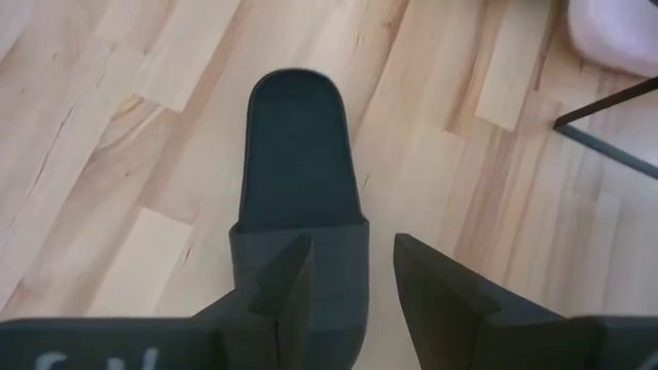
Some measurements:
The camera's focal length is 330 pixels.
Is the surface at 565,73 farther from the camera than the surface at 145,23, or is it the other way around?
the surface at 565,73
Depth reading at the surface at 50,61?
roughly 26.2 centimetres
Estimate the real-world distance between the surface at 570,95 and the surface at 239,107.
roughly 31.3 centimetres
